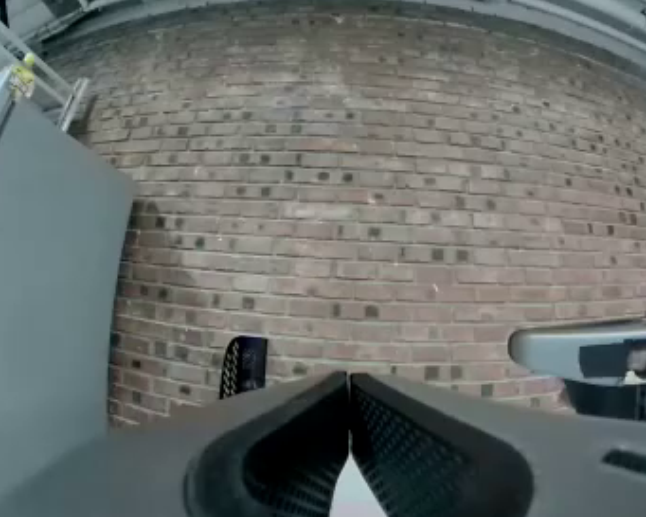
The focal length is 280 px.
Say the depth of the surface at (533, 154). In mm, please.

848

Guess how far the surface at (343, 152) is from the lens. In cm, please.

89

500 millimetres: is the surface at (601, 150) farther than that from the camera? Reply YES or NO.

YES

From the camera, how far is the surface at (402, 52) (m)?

0.94

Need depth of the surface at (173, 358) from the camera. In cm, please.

82

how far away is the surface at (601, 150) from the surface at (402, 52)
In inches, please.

37

